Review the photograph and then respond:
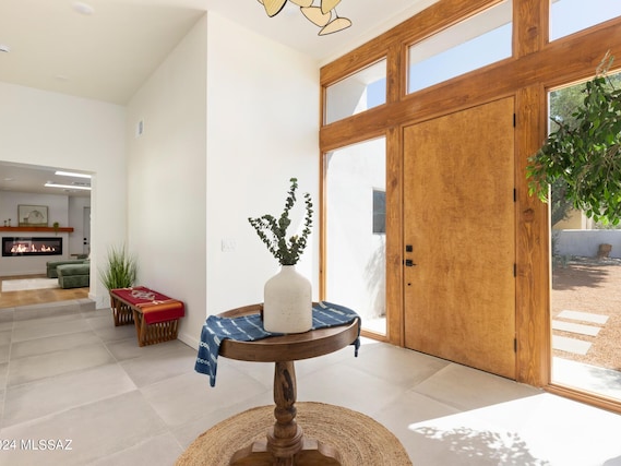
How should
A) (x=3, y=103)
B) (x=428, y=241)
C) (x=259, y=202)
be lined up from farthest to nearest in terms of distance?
(x=3, y=103), (x=259, y=202), (x=428, y=241)

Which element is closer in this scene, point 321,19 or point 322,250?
point 321,19

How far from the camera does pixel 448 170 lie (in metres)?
3.14

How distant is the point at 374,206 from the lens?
17.5 feet

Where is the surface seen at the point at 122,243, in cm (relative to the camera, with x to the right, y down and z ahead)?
(-321, 19, 591)

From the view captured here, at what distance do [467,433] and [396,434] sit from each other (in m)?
0.44

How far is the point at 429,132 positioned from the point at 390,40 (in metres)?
1.22

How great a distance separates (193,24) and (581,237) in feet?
14.2

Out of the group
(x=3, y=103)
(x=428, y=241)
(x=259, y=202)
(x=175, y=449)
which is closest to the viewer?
(x=175, y=449)

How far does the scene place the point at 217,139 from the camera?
3.60 m

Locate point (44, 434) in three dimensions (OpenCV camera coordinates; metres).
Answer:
(-1.64, 1.25, 2.15)

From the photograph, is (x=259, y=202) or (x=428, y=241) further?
(x=259, y=202)

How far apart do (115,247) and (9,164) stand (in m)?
1.82

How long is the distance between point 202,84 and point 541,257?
3605 millimetres

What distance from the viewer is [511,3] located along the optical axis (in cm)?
281

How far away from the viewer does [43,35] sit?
395cm

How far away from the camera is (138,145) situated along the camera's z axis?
5.43 meters

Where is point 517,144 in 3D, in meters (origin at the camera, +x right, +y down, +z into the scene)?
(1.70, -0.72, 2.67)

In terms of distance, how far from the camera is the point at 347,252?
508 cm

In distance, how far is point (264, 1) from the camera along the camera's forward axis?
6.67 ft

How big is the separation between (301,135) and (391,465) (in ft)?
11.9

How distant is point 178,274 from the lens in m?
4.06

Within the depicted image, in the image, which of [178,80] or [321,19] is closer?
[321,19]
